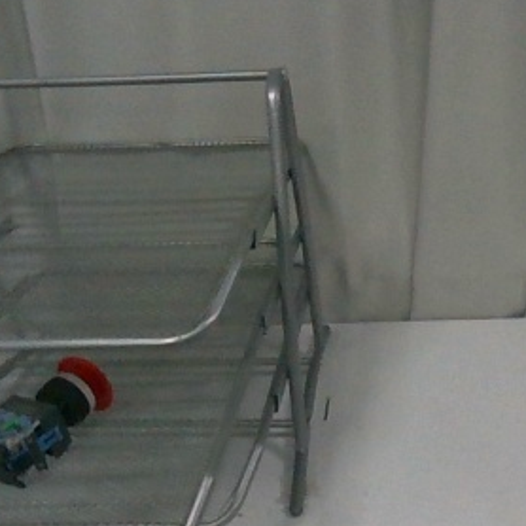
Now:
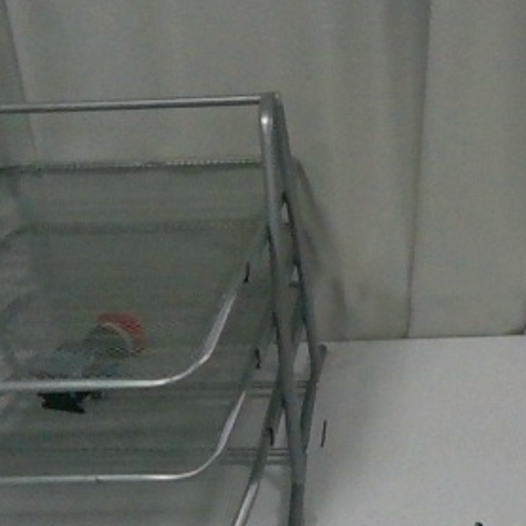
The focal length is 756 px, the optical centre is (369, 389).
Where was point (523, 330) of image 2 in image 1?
[523, 312]
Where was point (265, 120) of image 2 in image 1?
[272, 95]
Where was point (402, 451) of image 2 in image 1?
[403, 424]
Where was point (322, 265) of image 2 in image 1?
[326, 246]
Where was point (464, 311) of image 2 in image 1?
[465, 292]
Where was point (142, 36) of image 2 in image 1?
[153, 18]
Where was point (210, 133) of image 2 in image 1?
[218, 114]
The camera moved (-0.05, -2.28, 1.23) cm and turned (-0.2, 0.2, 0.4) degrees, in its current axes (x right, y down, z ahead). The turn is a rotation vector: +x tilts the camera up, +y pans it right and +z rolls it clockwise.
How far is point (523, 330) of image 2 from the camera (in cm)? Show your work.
Same point in image 1: (523, 312)
Lens distortion: small
With the camera's turn undone = (523, 312) rotated by (0.2, -0.2, -0.4) degrees = (520, 308)
Shift in y = 308 - 330 = -22 px
Pixels from centre = 308 - 389 = -81 px
Depth = (focal length · move down - pixels from centre · move ahead) / shift = (756 · (-2.28) - (-81) · 1.23) / (-22) = (-1723.68 - (-99.63)) / (-22) = -1624.05 / (-22) = 73.8 cm
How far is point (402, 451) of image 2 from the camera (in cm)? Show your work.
Same point in image 1: (403, 424)
Lens distortion: small
With the camera's turn undone = (403, 424) rotated by (0.2, -0.2, -0.4) degrees = (401, 421)
Shift in y = 421 - 451 = -30 px
Pixels from centre = 421 - 389 = 32 px
Depth = (focal length · move down - pixels from centre · move ahead) / shift = (756 · (-2.28) - 32 · 1.23) / (-30) = (-1723.68 - 39.36) / (-30) = -1763.04 / (-30) = 58.8 cm
